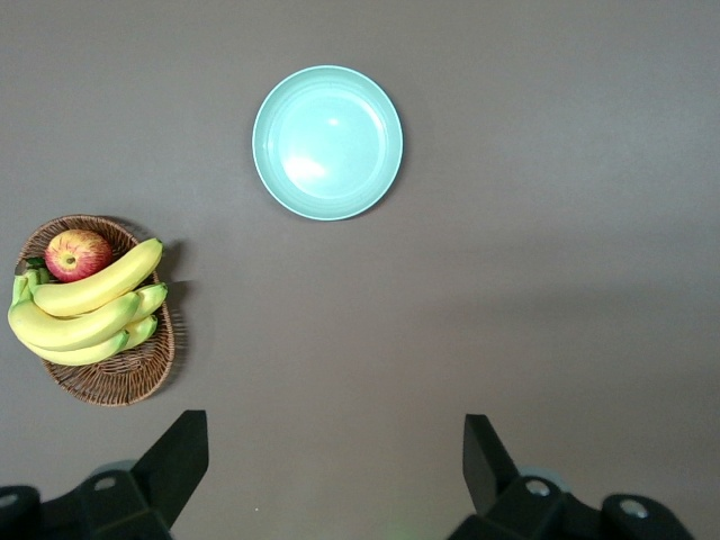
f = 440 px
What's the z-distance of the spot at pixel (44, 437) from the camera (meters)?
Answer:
0.681 meters
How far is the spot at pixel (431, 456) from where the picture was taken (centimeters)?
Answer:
66.4 centimeters
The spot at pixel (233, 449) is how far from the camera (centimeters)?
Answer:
67.3 centimeters
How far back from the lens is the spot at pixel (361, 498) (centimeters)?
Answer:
67.9 centimeters
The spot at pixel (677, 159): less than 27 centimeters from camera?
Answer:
no
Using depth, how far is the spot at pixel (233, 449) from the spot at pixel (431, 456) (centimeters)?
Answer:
30.6 centimeters
